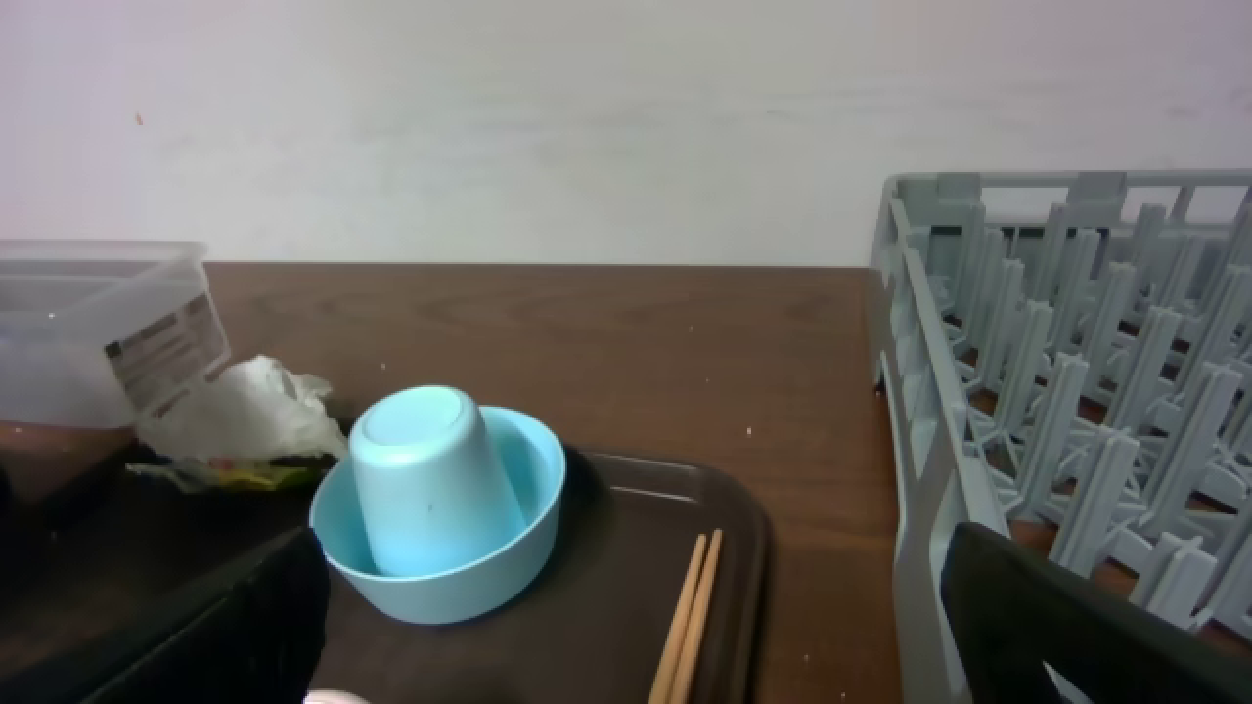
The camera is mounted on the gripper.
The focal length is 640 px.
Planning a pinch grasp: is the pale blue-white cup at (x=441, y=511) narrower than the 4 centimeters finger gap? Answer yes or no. No
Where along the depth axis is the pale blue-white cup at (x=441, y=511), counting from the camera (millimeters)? Approximately 266 millimeters
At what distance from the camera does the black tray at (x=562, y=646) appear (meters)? Approximately 0.274 meters
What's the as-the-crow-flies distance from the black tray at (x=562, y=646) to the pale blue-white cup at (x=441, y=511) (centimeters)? Approximately 7.9 centimeters
